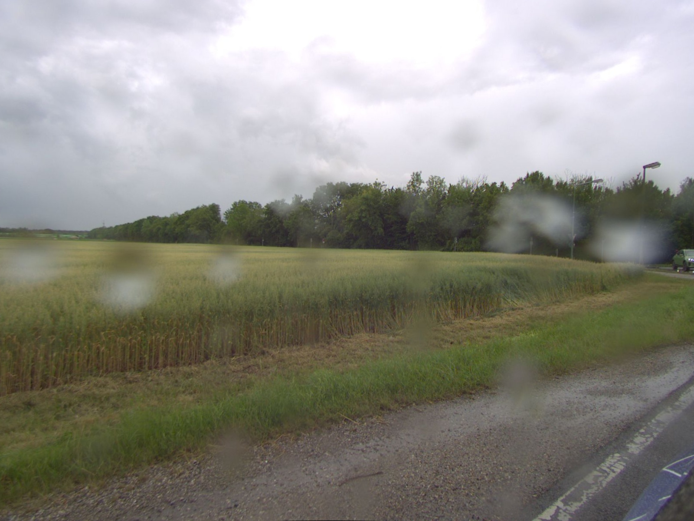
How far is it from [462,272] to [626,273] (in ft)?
40.2

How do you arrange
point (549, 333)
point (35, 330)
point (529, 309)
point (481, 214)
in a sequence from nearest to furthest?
point (35, 330) → point (549, 333) → point (529, 309) → point (481, 214)

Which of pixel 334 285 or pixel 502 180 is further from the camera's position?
pixel 502 180

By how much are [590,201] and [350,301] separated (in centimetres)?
5680

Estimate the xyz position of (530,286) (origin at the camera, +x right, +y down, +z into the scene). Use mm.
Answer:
(6081, 833, 14539)

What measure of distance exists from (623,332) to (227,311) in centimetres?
670

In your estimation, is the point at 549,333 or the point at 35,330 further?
the point at 549,333

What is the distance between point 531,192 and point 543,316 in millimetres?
53817

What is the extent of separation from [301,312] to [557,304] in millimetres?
8828

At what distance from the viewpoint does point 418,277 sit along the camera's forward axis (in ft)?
35.8

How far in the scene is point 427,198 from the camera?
7447 centimetres

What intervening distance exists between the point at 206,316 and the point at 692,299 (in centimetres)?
1307

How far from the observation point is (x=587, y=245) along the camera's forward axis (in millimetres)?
57675

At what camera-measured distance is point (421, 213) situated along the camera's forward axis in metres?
72.4

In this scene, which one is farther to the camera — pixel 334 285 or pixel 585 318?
pixel 585 318

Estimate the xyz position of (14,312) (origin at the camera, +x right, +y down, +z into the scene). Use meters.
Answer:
(-3.97, 0.60, 4.99)

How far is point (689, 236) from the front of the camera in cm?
5208

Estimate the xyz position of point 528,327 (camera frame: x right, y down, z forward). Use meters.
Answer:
(3.59, 1.28, 8.71)

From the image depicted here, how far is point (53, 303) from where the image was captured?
5750mm

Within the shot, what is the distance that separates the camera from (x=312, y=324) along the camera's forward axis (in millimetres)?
7834

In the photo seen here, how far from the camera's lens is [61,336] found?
5.53 m

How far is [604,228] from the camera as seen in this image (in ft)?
181

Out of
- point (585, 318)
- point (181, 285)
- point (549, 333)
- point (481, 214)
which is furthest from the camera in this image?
point (481, 214)
